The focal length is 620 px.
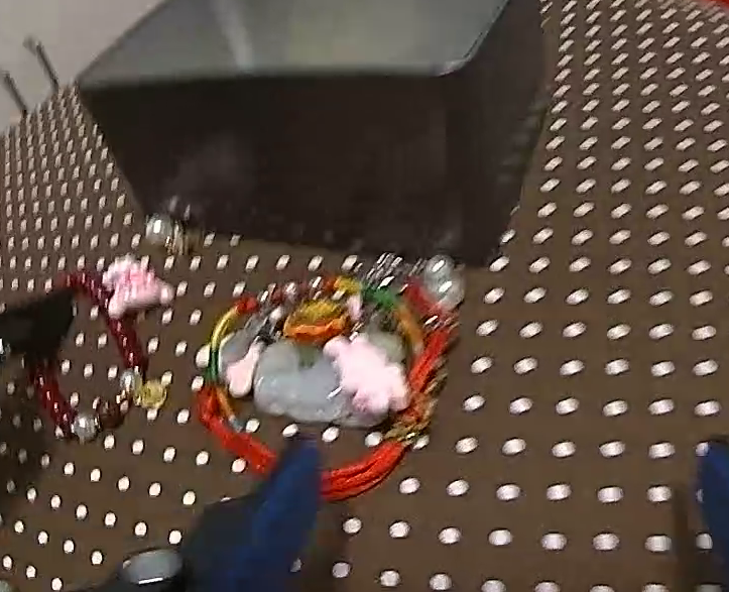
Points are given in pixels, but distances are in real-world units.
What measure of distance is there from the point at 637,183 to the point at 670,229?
2.4 cm

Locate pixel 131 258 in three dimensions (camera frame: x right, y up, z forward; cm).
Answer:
(-9.1, 1.4, 22.9)

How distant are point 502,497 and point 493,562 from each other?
16 millimetres

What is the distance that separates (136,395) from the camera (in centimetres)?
18.5

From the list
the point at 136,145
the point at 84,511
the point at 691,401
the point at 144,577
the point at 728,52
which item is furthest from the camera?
the point at 728,52

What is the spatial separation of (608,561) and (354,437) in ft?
0.23

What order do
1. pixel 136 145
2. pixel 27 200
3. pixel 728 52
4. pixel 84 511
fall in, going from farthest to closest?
pixel 27 200, pixel 728 52, pixel 136 145, pixel 84 511

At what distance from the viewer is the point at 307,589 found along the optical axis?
13.5 cm

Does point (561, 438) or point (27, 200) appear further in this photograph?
point (27, 200)

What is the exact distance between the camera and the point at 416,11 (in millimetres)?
160

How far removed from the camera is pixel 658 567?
4.58 inches

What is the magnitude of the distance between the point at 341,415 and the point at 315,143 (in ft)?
0.24

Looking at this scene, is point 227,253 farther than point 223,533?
Yes

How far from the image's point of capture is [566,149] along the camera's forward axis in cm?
21.1

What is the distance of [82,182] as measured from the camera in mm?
279

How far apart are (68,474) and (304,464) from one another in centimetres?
11.1

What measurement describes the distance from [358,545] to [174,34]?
16.7 cm

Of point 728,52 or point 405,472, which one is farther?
point 728,52

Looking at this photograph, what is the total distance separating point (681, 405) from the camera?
0.14 meters

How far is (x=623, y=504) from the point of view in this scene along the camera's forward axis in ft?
0.42

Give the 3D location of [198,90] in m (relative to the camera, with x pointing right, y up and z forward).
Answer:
(-0.050, 0.058, 0.169)

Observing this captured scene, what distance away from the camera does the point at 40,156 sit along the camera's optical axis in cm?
31.2

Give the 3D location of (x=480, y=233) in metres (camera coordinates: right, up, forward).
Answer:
(0.033, 0.018, 0.175)
